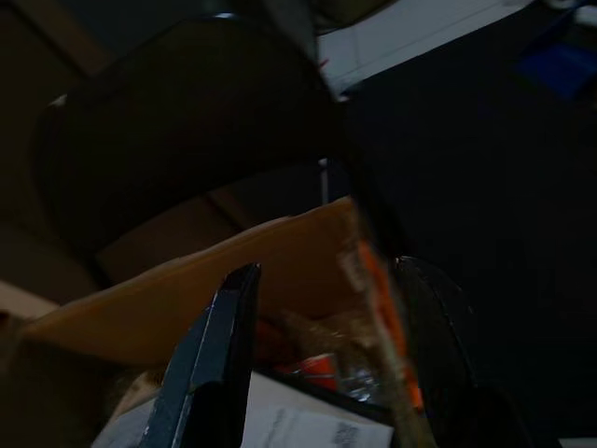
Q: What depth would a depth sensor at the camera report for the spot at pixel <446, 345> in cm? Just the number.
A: 7.8
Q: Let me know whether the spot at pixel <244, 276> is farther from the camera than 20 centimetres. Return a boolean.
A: False
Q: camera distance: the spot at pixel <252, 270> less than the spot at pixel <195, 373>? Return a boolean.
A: False
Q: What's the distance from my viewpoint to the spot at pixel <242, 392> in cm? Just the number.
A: 8.3
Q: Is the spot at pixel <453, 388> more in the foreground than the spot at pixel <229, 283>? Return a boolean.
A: True
